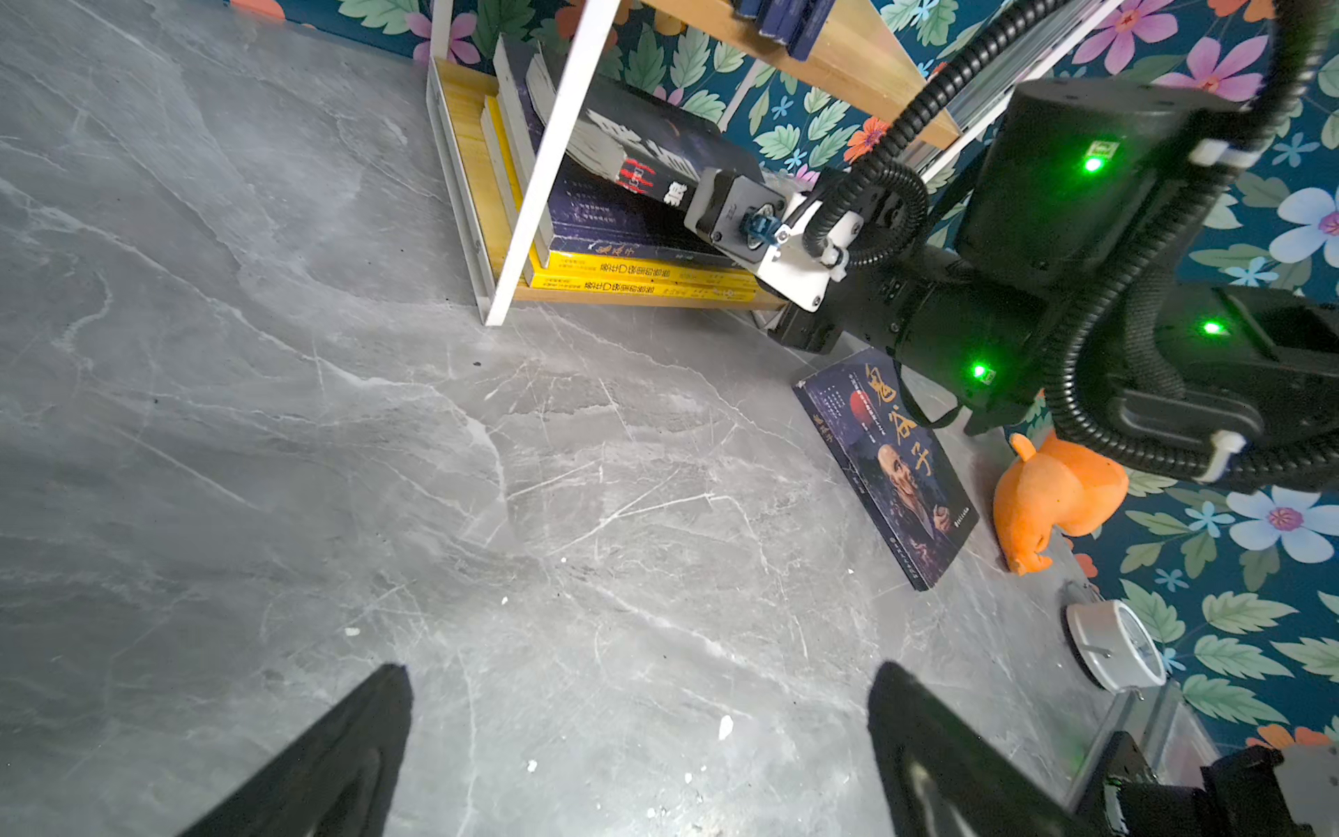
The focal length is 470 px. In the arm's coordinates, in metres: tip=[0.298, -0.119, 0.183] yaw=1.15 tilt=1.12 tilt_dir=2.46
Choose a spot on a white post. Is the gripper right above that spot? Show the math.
White post: at (583, 65)
Spot straight below the gripper: (465, 731)
Error right in the picture ≈ -0.031 m, ignoring height (the point only appears right of the landing spot because of the viewpoint)
Error up in the picture ≈ 0.201 m
Picture right, in the arm's axes = (cos(yaw), sin(yaw)) = (cos(1.15), sin(1.15)) = (0.408, 0.913)
Picture up, in the arm's axes = (-sin(yaw), cos(yaw)) = (-0.913, 0.408)
Move = error right · picture right + error up · picture up = -0.031 · (0.408, 0.913) + 0.201 · (-0.913, 0.408) = (-0.196, 0.054) m
Target = tip + move = (0.298, -0.119) + (-0.196, 0.054) = (0.102, -0.065) m
Distance to move = √((-0.196)² + 0.054²) = 0.203 m
Lined up (within 0.02 m)? 0.203 ≥ 0.02, so no
